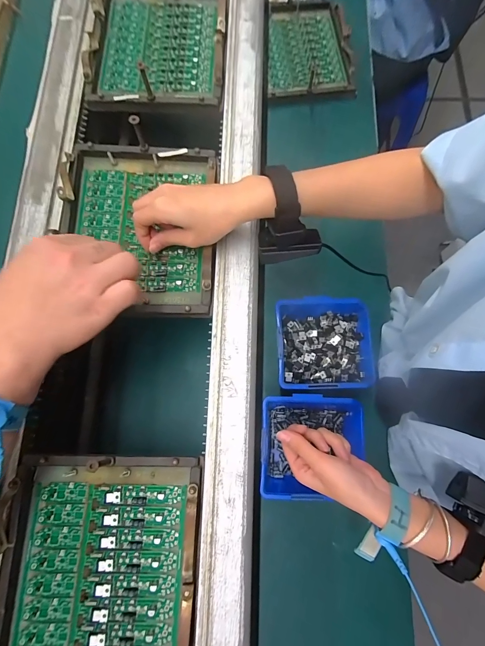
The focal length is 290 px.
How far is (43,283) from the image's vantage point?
0.233 m

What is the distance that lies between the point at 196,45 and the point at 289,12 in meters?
0.314

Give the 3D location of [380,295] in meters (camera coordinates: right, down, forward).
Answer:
(0.228, -0.039, 0.467)

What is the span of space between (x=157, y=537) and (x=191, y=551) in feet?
0.125

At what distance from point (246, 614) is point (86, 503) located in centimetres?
19.1

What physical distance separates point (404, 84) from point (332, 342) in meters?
0.879

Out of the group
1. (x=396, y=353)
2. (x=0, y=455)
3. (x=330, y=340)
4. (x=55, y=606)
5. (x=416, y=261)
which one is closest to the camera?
(x=0, y=455)

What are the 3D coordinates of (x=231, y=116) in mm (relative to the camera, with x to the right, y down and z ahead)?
(-11, -266, 427)

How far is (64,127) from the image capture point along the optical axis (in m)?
0.427

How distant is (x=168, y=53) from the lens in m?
0.472

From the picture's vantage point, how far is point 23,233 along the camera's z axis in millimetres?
376

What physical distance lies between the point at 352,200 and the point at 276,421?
285mm

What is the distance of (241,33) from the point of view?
0.469 m

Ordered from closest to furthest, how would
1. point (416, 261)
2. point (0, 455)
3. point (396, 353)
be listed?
point (0, 455)
point (396, 353)
point (416, 261)

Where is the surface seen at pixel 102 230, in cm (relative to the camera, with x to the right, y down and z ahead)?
(-16.7, -10.6, 38.6)

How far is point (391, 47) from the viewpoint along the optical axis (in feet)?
2.361

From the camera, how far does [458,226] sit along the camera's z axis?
0.285 metres

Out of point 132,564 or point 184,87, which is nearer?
point 132,564

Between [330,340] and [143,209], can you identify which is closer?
[143,209]

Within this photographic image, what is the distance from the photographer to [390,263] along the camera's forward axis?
118.3 centimetres

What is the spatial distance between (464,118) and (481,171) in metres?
1.657

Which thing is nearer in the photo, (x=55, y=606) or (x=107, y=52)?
(x=55, y=606)

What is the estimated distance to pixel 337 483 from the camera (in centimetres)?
25.4
